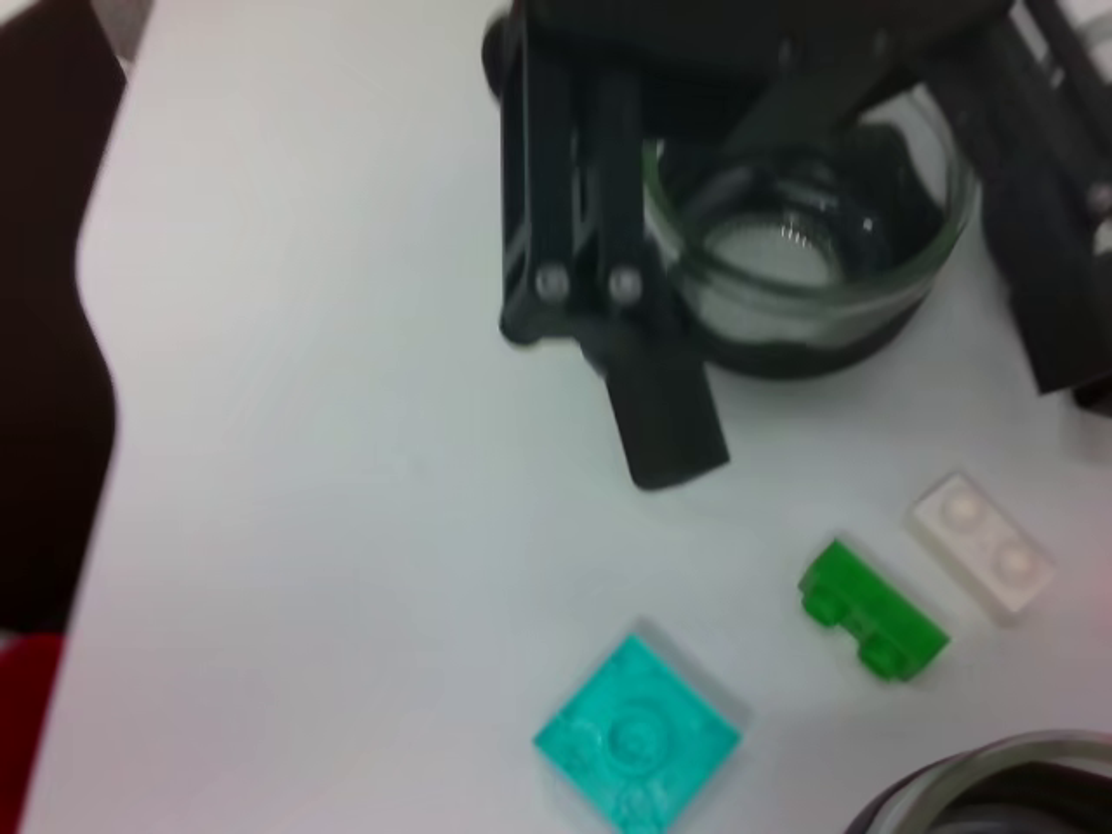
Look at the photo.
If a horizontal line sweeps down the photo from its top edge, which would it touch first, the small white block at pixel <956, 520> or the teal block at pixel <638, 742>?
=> the small white block
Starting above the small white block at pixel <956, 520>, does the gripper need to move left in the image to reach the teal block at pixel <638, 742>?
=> yes
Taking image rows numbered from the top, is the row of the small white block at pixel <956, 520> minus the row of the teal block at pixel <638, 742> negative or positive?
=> negative
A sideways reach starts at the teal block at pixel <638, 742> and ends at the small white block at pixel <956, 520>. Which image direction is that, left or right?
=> right
